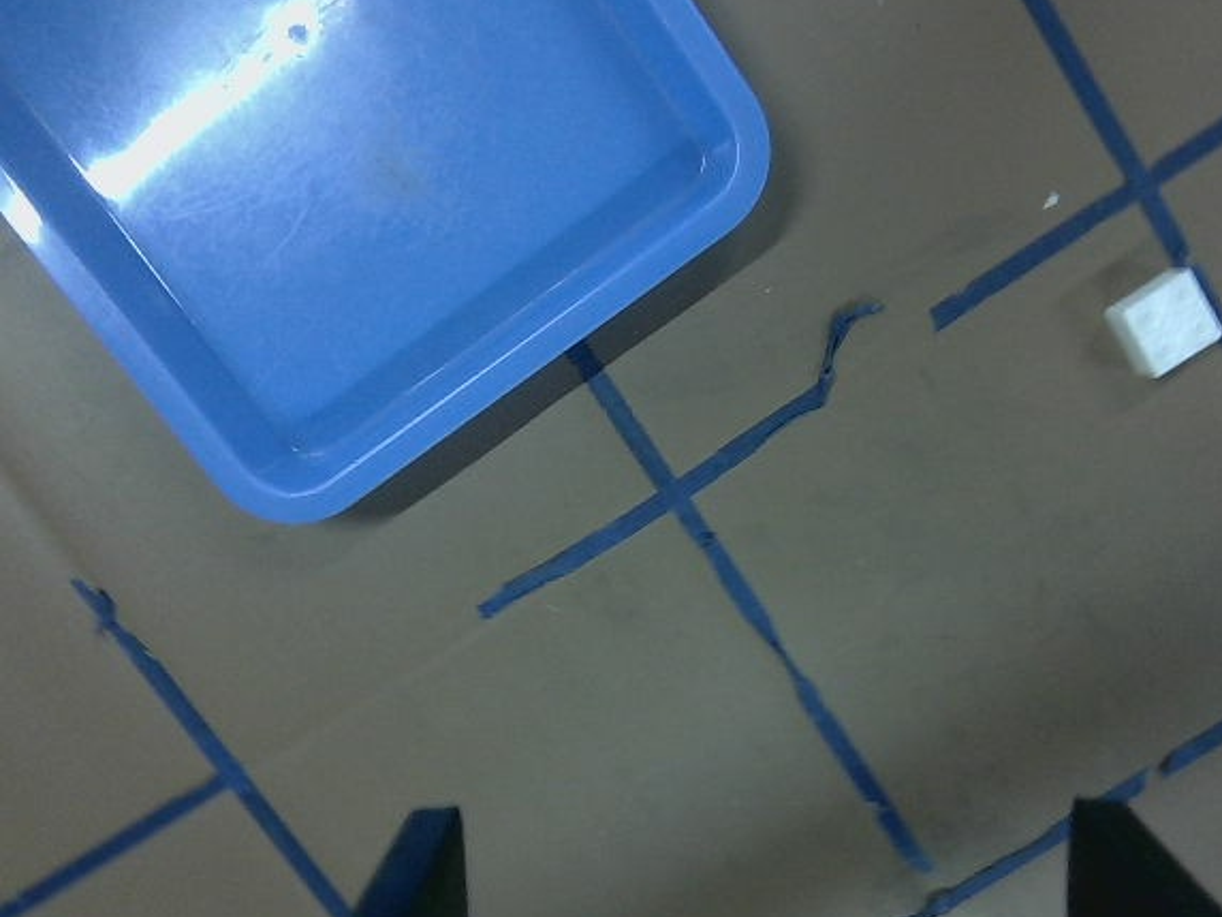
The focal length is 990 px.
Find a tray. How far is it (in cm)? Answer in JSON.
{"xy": [334, 191], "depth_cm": 41.8}
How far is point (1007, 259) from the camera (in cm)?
43.0
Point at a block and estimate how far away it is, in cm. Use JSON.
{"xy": [1165, 323], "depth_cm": 41.5}
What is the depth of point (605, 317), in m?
0.401
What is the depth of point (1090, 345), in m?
0.437
